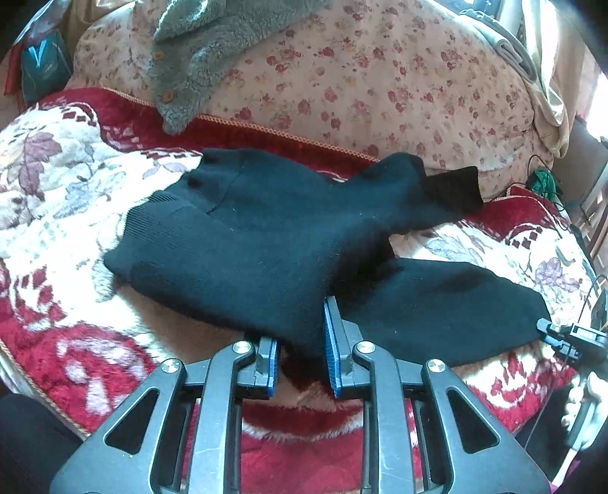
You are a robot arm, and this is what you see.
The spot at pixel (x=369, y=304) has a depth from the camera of 17.6 cm.
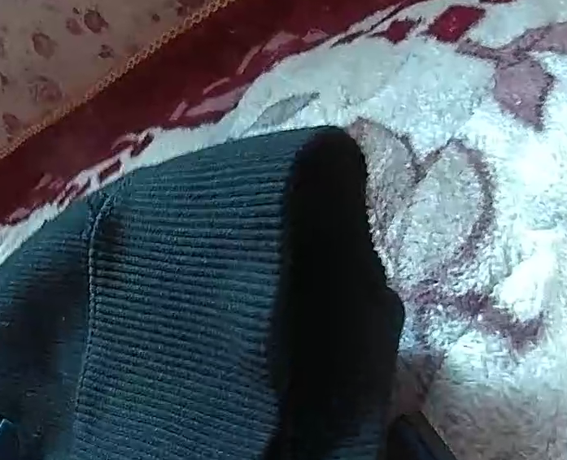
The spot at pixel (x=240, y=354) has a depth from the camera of 8.2 cm.
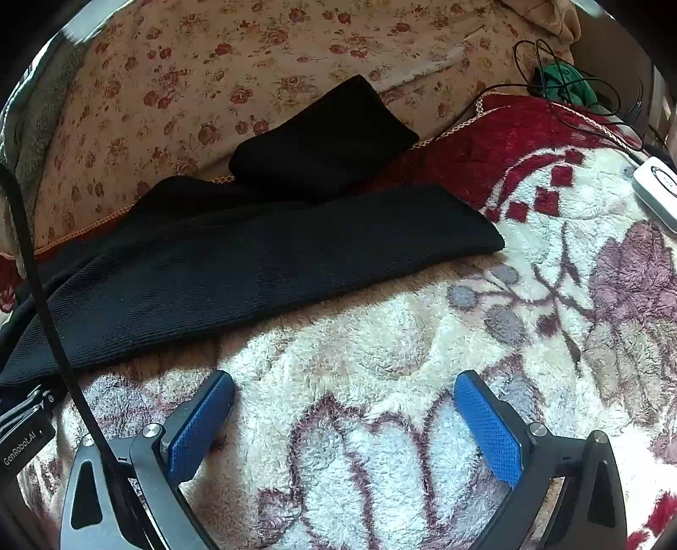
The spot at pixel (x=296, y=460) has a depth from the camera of 8.5 cm.
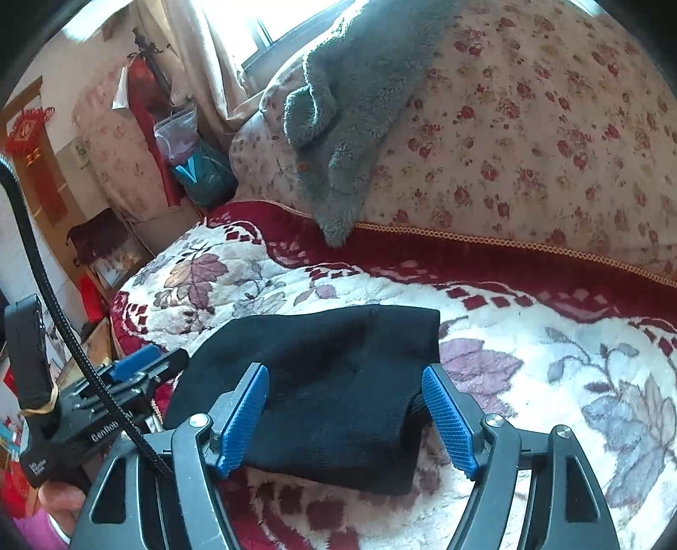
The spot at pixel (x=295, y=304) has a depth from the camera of 39.9 cm.
